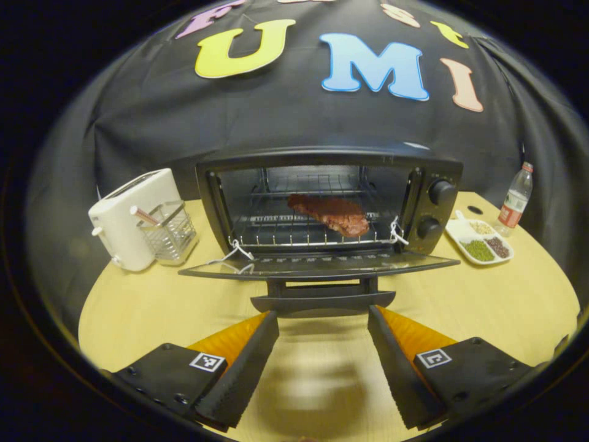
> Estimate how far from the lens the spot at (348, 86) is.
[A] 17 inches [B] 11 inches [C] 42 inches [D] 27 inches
[A] 17 inches
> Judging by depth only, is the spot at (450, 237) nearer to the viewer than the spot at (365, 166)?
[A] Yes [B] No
[B] No
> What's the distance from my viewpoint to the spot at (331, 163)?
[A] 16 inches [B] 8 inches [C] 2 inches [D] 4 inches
[B] 8 inches
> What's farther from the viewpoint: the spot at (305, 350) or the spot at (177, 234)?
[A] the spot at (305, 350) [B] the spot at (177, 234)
[B] the spot at (177, 234)
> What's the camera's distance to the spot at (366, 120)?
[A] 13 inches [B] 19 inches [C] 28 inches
[B] 19 inches
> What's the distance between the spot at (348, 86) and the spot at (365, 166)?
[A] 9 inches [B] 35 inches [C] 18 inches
[C] 18 inches
